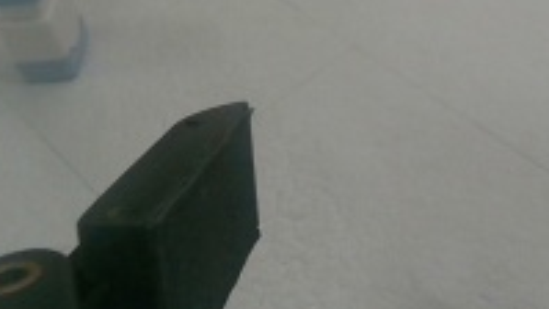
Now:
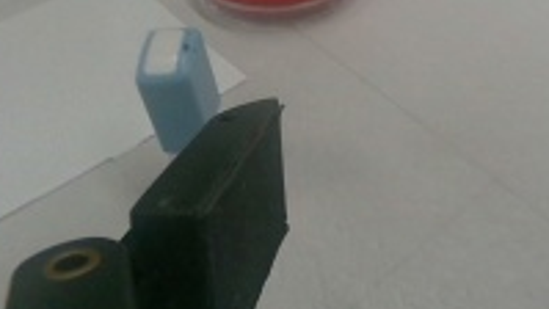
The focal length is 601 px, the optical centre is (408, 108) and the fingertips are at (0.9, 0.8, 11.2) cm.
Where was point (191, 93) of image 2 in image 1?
out of view
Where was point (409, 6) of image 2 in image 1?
out of view
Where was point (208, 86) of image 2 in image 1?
out of view
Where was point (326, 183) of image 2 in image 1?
[179, 53]
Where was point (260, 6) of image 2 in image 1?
out of view
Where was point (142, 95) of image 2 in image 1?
out of view
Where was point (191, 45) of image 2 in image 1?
out of view
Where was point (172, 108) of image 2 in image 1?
out of view
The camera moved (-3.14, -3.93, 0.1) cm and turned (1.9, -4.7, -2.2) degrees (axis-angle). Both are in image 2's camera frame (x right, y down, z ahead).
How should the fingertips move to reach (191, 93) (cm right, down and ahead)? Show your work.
In image 1: out of view, so can't triangulate
Depth by eye ≈ 15.7 cm
Right of the camera = (x − centre x) × depth ÷ focal length = (191 − 408) × 15.7 ÷ 601 = -5.7 cm
Down from the camera = (y − centre y) × depth ÷ focal length = (93 − 108) × 15.7 ÷ 601 = -0.4 cm
Offset = (right, down, depth) − fingertips = (-5.7, -0.4, 15.7) − (0.9, 0.8, 11.2) = (-6.6, -1.2, 4.5) cm
Would the fingertips close on that exact spot? no
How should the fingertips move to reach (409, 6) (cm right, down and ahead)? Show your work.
In image 1: out of view, so can't triangulate
Depth by eye ≈ 27.3 cm
Right of the camera = (x − centre x) × depth ÷ focal length = (409 − 408) × 27.3 ÷ 601 = 0.0 cm
Down from the camera = (y − centre y) × depth ÷ focal length = (6 − 108) × 27.3 ÷ 601 = -4.6 cm
Offset = (right, down, depth) − fingertips = (0.0, -4.6, 27.3) − (0.9, 0.8, 11.2) = (-0.9, -5.4, 16.1) cm
Would the fingertips close on that exact spot? no
